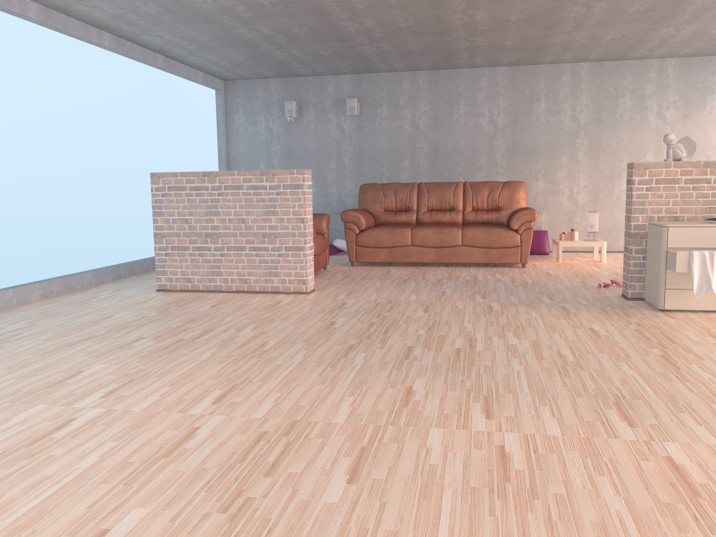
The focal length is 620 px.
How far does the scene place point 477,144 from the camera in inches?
331

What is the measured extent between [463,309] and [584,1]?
9.82ft

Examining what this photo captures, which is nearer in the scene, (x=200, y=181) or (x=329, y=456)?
(x=329, y=456)

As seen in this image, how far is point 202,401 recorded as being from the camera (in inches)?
103

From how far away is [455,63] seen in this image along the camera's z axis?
7944mm

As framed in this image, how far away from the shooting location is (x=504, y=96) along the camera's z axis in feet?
27.1

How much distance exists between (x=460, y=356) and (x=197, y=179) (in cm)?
309

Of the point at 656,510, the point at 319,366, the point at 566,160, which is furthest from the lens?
the point at 566,160

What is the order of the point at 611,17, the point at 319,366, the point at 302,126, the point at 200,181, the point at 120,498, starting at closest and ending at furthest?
the point at 120,498 < the point at 319,366 < the point at 200,181 < the point at 611,17 < the point at 302,126

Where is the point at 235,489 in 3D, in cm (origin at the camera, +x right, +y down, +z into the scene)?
(-36, 66, 185)

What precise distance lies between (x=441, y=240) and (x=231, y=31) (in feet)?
10.1

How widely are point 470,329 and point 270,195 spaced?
223 cm

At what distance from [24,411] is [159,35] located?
4837 mm

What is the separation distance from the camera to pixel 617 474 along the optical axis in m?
1.91

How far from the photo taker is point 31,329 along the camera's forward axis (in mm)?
4079

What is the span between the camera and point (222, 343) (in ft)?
11.9

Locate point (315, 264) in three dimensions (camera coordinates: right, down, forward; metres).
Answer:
(-0.43, -0.04, 6.34)

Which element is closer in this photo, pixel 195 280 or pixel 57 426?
pixel 57 426

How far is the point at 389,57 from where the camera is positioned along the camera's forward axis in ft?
24.8

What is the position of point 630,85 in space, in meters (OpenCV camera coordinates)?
(3.49, -2.34, 7.95)

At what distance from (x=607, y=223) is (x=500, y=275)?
276 cm

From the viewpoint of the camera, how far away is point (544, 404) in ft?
8.31
